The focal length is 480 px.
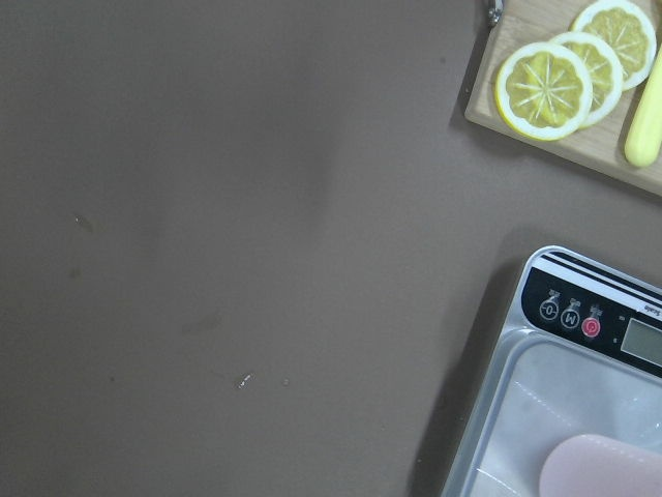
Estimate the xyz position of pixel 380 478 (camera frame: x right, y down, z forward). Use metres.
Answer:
(0.030, 0.141, 0.298)

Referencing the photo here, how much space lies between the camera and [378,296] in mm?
299

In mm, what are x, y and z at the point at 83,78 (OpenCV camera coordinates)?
(-145, -101, 281)

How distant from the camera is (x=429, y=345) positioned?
0.303 metres

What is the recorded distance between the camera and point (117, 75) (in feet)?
0.928

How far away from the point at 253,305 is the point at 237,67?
14.4 cm

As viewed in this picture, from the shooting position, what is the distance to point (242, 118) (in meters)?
0.291

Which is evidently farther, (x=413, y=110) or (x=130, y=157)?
(x=413, y=110)

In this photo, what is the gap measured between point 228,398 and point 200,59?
0.203 metres

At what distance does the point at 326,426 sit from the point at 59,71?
0.263 metres

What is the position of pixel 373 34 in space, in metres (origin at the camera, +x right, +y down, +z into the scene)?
(0.027, -0.136, 0.301)

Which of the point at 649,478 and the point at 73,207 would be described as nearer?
the point at 649,478

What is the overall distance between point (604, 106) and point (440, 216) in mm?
120

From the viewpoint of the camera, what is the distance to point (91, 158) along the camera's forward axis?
281 mm

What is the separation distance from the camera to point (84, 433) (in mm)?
278

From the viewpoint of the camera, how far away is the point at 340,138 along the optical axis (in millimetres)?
298

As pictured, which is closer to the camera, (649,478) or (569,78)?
(649,478)

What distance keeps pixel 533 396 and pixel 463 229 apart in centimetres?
10.6

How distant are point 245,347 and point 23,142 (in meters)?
0.175

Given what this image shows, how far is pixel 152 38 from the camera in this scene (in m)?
0.286

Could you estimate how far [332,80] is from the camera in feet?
0.977
